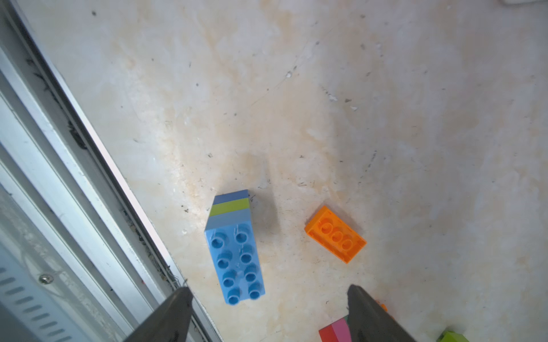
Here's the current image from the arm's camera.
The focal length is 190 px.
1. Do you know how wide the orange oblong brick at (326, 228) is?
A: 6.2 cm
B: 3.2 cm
B
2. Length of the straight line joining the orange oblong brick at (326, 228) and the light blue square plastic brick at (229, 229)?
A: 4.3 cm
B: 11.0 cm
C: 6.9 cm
B
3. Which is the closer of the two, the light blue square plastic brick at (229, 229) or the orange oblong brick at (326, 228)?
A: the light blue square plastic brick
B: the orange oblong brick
A
